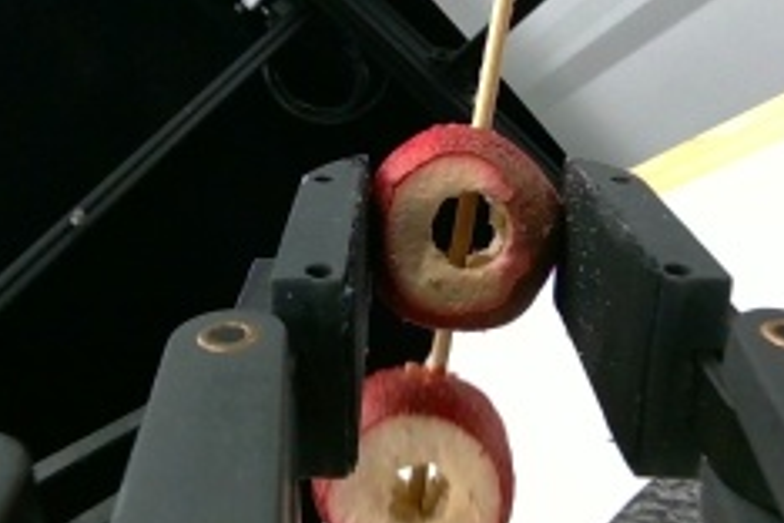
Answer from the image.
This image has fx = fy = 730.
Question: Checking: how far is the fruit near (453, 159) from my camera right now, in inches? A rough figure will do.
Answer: 4

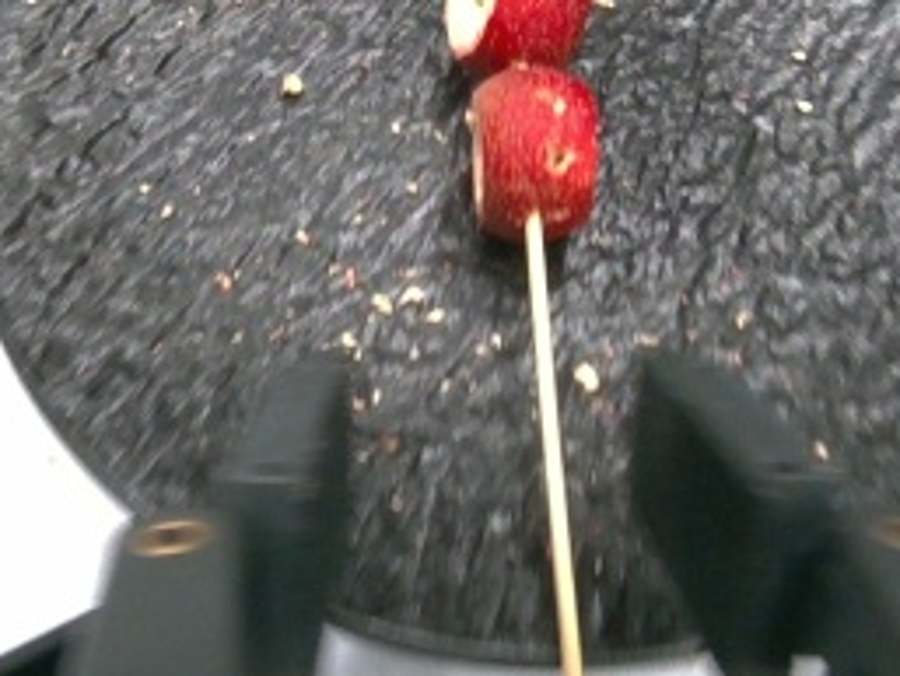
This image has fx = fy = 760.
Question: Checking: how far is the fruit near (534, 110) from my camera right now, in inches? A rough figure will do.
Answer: 5

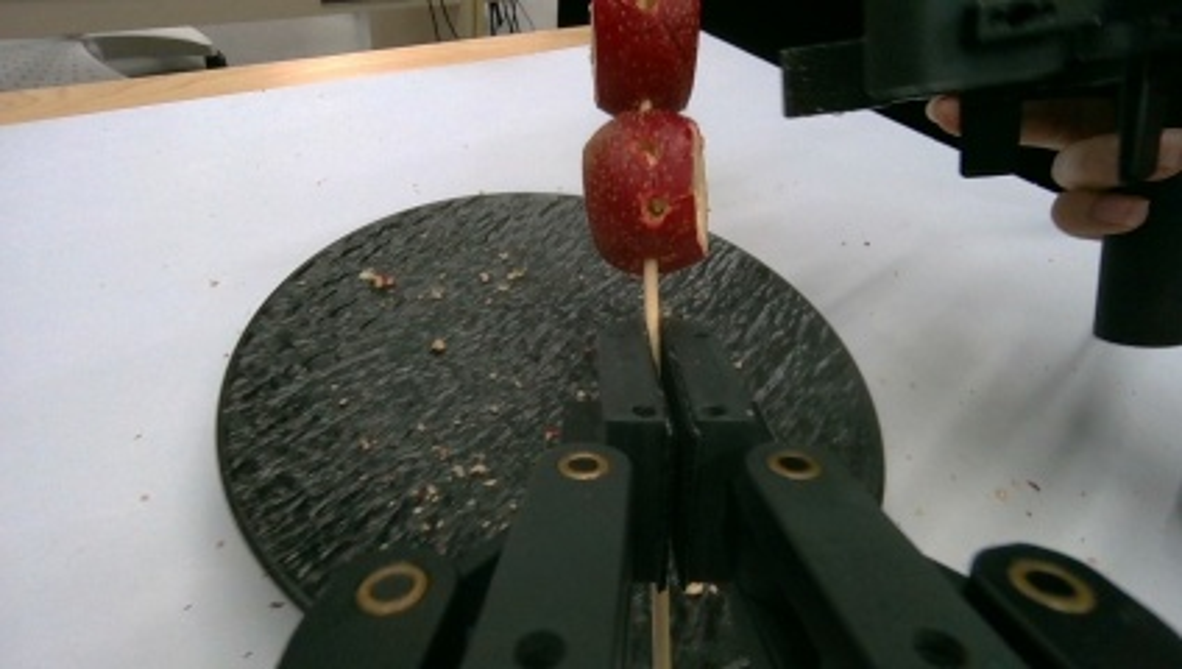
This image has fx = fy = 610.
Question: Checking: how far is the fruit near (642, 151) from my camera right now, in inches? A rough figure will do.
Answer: 4

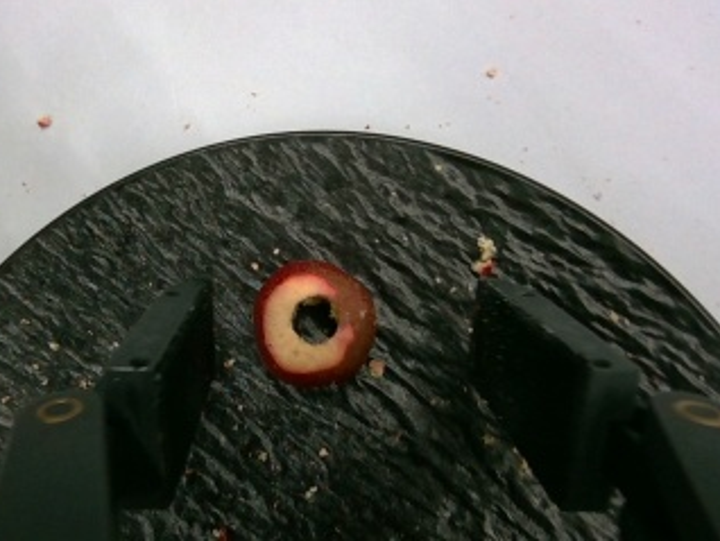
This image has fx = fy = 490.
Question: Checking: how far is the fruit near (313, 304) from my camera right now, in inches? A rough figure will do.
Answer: 4

